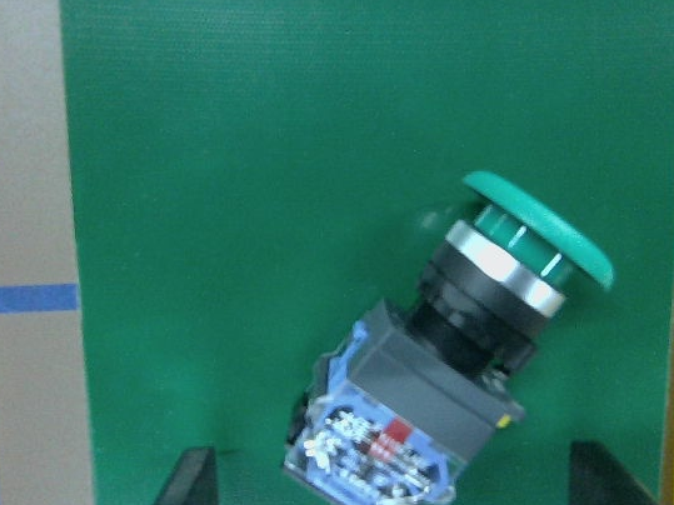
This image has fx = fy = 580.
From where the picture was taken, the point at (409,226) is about 14.3 cm away.
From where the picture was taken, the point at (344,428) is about 12.2 cm away.
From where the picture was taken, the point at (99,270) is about 14.3 cm away.
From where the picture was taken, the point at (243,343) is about 14.6 cm away.
